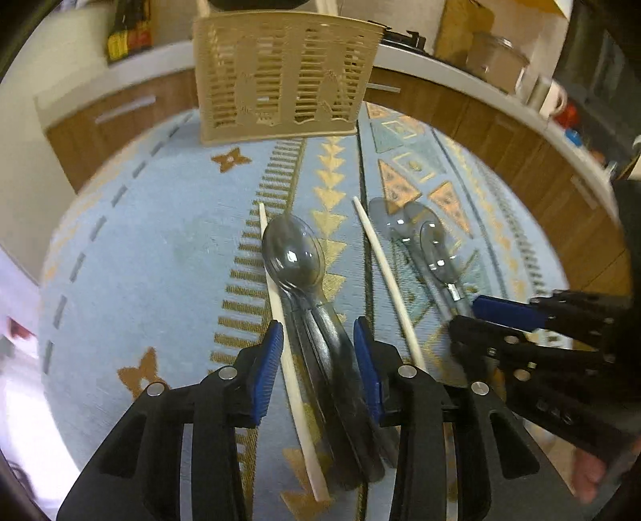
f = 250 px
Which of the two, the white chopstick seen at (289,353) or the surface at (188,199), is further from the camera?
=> The surface at (188,199).
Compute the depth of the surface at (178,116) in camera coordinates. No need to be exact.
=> 0.26 meters.
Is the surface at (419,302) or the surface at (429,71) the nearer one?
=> The surface at (419,302).
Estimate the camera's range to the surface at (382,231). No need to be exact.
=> 0.19 meters.
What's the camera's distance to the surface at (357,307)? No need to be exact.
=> 0.15 meters.
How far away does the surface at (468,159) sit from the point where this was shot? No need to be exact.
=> 0.30 meters.
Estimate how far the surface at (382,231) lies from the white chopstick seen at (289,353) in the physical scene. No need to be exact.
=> 0.12 meters.
